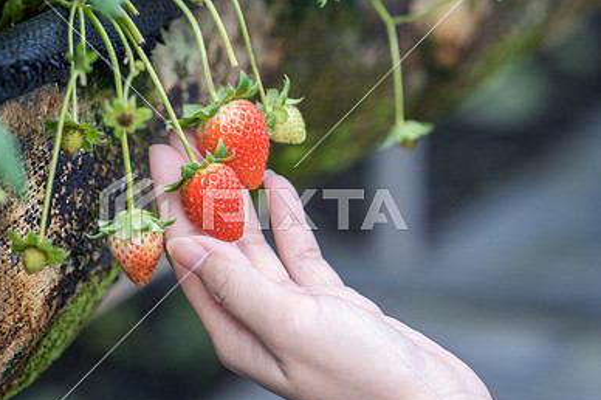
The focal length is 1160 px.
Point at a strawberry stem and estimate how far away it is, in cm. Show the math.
Position in the image: (56, 154)
Endpoints: (41, 239), (72, 72)
Span in pixels = sqrt((72 - 41)**2 + (239 - 72)**2) = 170 px
Physical span ~ 5.9 cm
Distance from the camera = focal length * physical span / span in pixels = 1160 * 5.9 / 170 = 40.3 cm
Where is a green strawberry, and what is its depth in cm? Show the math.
Position in the image: (284, 115)
Endpoints: (274, 89), (291, 143)
Span in pixels = sqrt((291 - 274)**2 + (143 - 89)**2) = 57 px
Physical span ~ 2.3 cm
Distance from the camera = focal length * physical span / span in pixels = 1160 * 2.3 / 57 = 46.8 cm
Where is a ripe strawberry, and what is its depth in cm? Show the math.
Position in the image: (233, 131)
Endpoints: (217, 92), (261, 182)
Span in pixels = sqrt((261 - 217)**2 + (182 - 92)**2) = 100 px
Physical span ~ 3.9 cm
Distance from the camera = focal length * physical span / span in pixels = 1160 * 3.9 / 100 = 45.2 cm
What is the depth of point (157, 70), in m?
0.499
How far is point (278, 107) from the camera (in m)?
0.477
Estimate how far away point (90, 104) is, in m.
0.458
